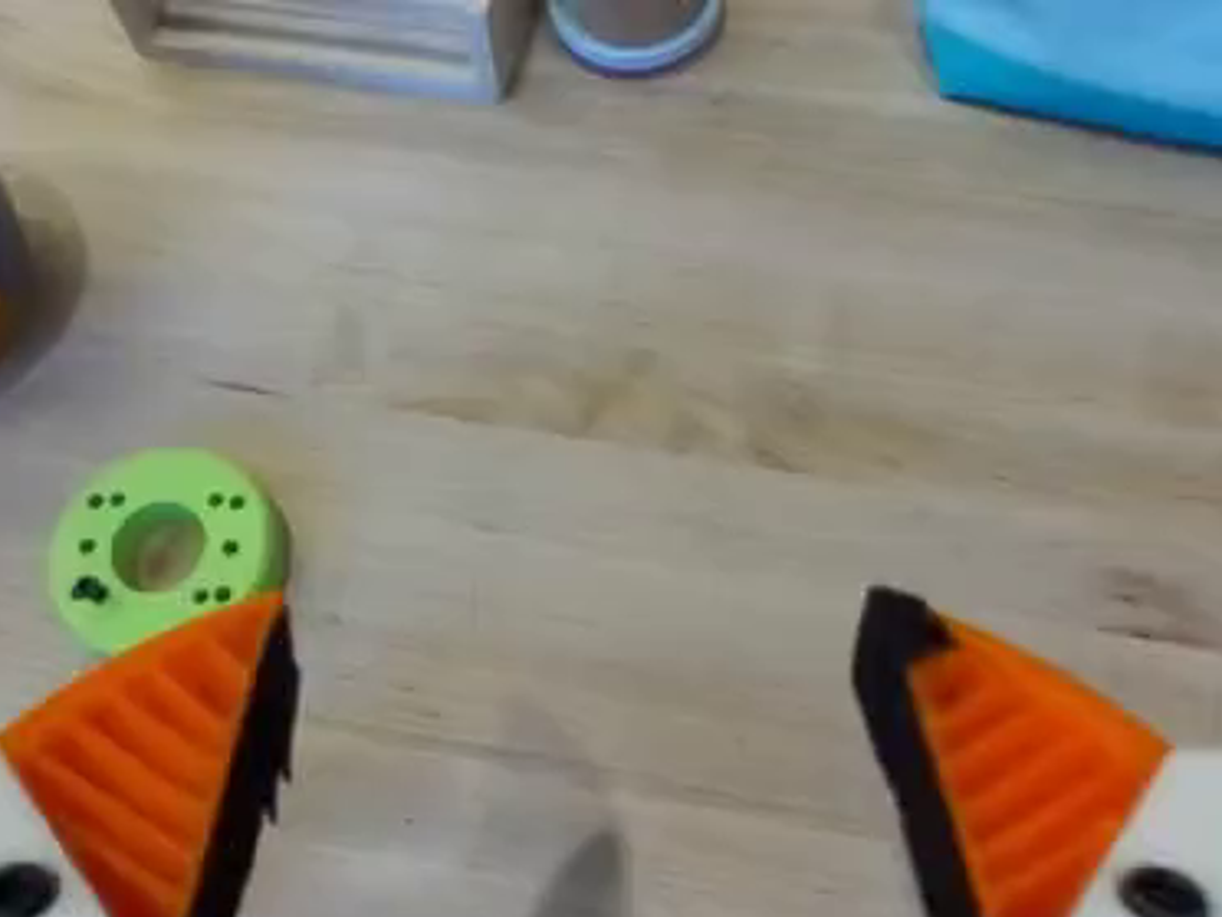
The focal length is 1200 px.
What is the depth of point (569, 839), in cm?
43.2
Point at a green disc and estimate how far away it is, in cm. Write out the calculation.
Location: (169, 543)
Edges: (49, 583), (265, 497)
Span in pixels = sqrt((265 - 49)^2 + (583 - 497)^2) = 232 px
True span ≈ 8.9 cm
Distance = focal length * true span / span in pixels = 1200 * 8.9 / 232 = 46.0 cm
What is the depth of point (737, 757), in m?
0.44
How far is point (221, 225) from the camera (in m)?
0.54
